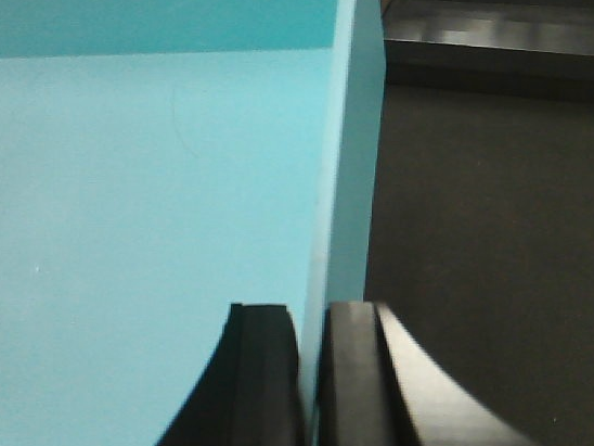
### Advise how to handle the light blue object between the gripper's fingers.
Grip it firmly by its thin raised edge, with one finger on each side, and move it slowly.

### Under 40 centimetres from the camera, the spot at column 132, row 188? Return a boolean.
True

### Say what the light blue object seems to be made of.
Probably smooth plastic or painted material

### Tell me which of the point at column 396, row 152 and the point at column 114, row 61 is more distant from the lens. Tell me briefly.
The farther one is the point at column 396, row 152.

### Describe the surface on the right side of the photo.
A plain, dark brownish-black surface

